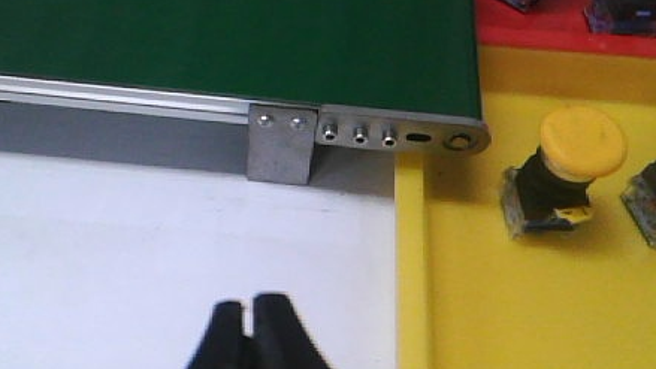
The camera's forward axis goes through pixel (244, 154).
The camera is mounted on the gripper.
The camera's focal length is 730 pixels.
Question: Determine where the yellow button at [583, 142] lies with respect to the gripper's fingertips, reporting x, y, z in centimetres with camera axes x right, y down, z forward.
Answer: 14.8, -3.7, 21.3

